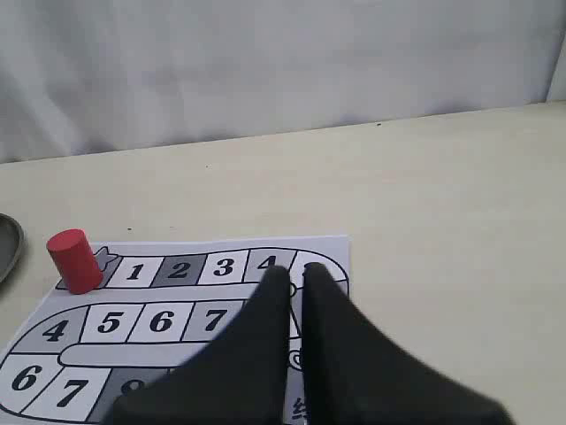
Input: Work out how far the board at (x=159, y=320) is from the camera's viewpoint.
Output: Close to 15.0 inches.
Input: What's the range from the camera to the spot at (x=533, y=367)?
Output: The spot at (x=533, y=367) sits about 12.0 inches away.
Input: Work out whether the spot at (x=28, y=156) or the spot at (x=130, y=220) is the more distant one.
Output: The spot at (x=28, y=156) is more distant.
Input: How long would a straight line from the spot at (x=28, y=156) to the spot at (x=152, y=225) be?
Output: Estimated: 14.3 inches.
Input: Give me the depth of the spot at (x=495, y=237).
Output: Somewhere near 16.9 inches.
Input: The spot at (x=207, y=305) vs the spot at (x=430, y=148): is the first one nearer the camera? Return a boolean.
Output: True
Input: Check: the spot at (x=152, y=225) nearer than 40 inches to camera? Return a boolean.
Output: True
